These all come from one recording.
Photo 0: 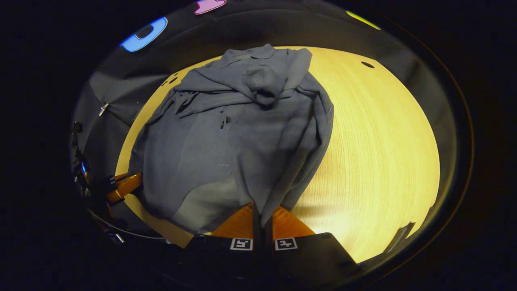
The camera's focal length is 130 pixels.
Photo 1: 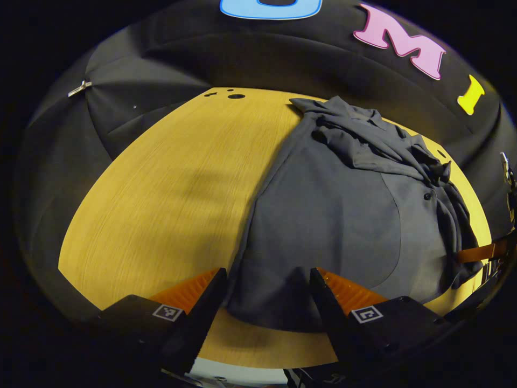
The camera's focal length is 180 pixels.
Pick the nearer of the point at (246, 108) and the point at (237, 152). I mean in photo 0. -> point at (237, 152)
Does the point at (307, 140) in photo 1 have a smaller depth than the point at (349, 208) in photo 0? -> Nope
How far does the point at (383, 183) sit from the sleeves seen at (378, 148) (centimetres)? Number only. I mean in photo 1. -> 9.0
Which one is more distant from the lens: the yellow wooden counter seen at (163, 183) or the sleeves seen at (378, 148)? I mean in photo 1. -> sleeves
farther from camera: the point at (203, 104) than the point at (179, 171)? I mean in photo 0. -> Yep
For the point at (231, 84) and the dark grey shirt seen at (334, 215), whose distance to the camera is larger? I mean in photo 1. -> point at (231, 84)
